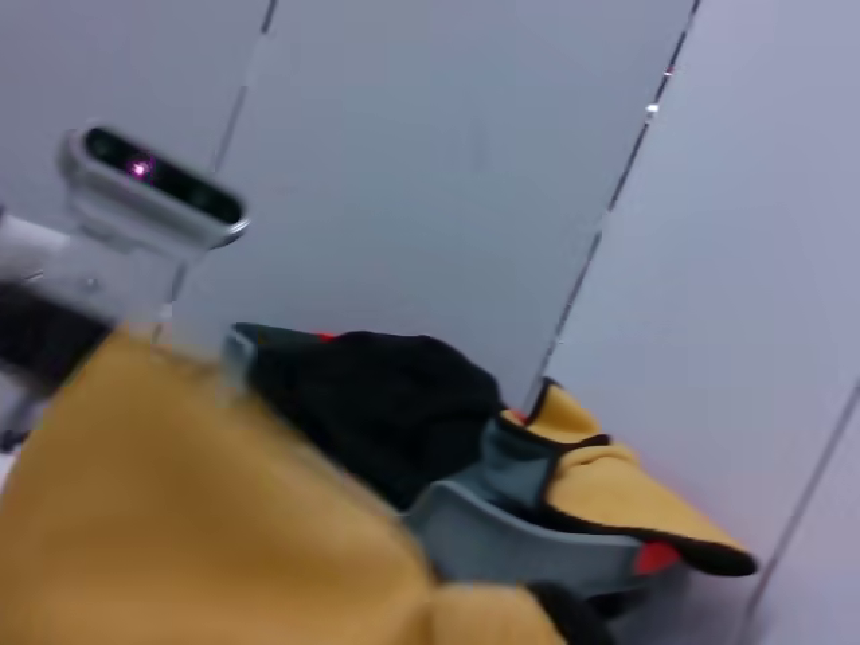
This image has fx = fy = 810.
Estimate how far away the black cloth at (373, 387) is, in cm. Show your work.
Physical size ≈ 17.2 cm
Edge pixels: (314, 342), (471, 463)
Size in the image = √((471 - 314)² + (463 - 342)²) = 198 px
Distance from the camera = focal length · physical size / size in the image = 810 · 17.2 / 198 = 70.4 cm
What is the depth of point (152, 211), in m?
0.334
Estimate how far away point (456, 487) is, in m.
0.495
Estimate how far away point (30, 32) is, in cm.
73.0
